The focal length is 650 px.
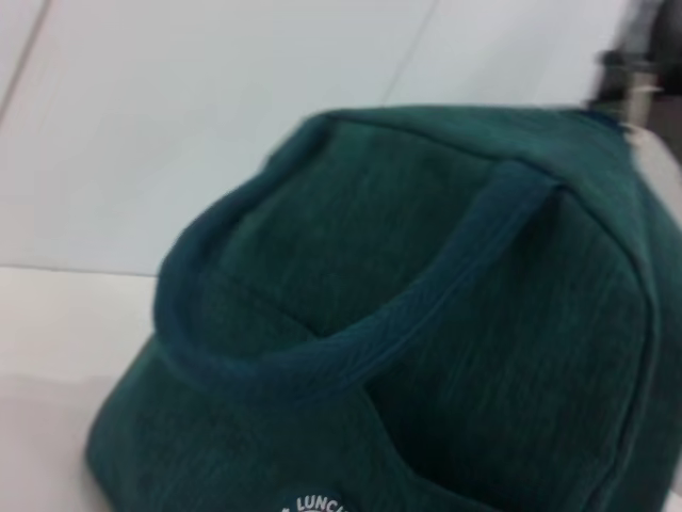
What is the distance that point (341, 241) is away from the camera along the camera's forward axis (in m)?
0.24

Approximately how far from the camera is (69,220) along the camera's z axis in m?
0.46

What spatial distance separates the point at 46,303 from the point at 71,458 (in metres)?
0.15

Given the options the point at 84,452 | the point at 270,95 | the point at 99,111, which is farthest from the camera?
the point at 270,95

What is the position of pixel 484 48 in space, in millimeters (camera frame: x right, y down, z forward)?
(180, -252, 783)

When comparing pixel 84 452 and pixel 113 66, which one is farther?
pixel 113 66

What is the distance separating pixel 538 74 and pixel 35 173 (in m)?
0.75

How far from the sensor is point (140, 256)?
528 millimetres

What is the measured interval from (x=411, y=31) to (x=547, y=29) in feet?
1.08

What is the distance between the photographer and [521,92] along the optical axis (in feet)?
3.07

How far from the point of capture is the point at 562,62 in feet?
3.26

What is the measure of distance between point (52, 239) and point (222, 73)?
0.17m

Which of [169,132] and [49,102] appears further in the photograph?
[169,132]

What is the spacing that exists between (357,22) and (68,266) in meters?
0.32

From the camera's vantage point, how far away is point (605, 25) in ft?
3.48

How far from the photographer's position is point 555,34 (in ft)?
3.02

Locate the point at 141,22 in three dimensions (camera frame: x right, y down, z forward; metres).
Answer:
(-0.125, -0.153, 0.424)

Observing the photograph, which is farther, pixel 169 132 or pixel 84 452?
pixel 169 132

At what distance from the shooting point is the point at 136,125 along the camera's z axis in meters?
0.46

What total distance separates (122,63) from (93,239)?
0.13 metres

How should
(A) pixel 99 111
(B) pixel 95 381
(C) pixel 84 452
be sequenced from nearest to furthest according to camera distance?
(C) pixel 84 452, (B) pixel 95 381, (A) pixel 99 111

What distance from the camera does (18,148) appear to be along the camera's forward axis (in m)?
0.40

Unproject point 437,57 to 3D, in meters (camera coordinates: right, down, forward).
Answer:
(0.113, -0.221, 0.714)
